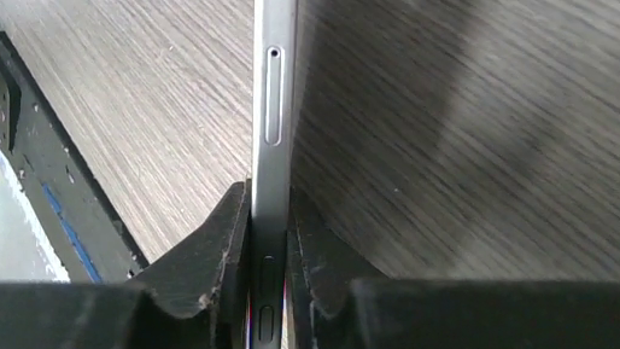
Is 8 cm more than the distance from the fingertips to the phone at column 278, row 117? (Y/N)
Y.
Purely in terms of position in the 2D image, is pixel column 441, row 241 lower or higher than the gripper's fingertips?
Lower.
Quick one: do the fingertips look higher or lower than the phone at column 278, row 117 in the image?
Lower.
